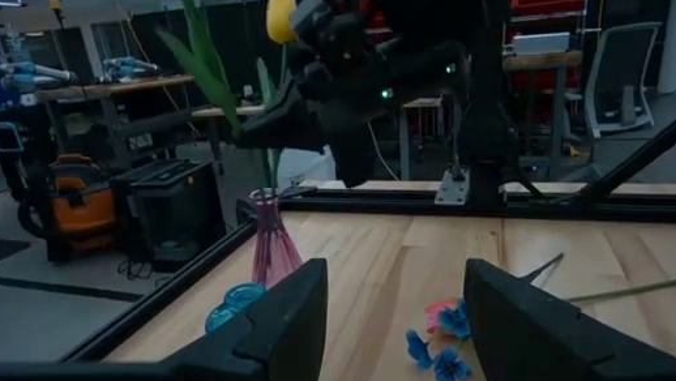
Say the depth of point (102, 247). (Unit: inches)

107.4 inches

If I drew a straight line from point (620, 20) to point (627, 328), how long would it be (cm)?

453.0 centimeters

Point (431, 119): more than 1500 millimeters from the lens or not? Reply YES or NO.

YES

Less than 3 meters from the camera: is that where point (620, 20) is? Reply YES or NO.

NO

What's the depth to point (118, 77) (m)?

3.694 meters

